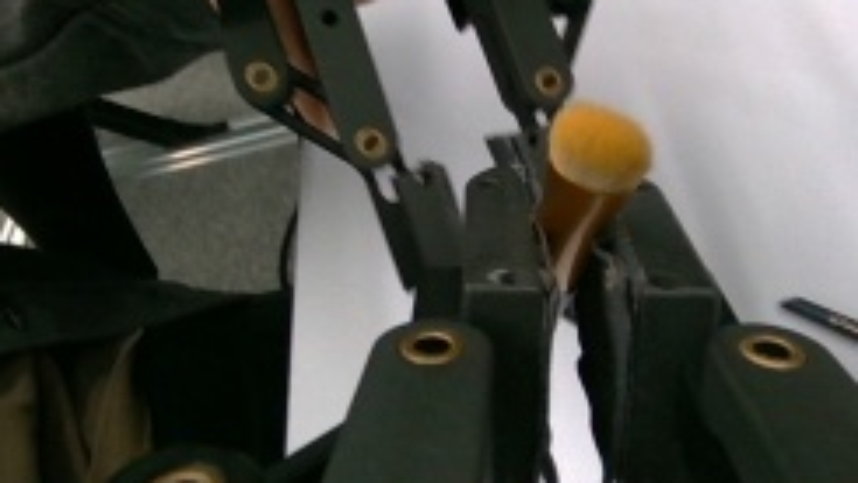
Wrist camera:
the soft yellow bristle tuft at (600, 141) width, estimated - 0.011 metres
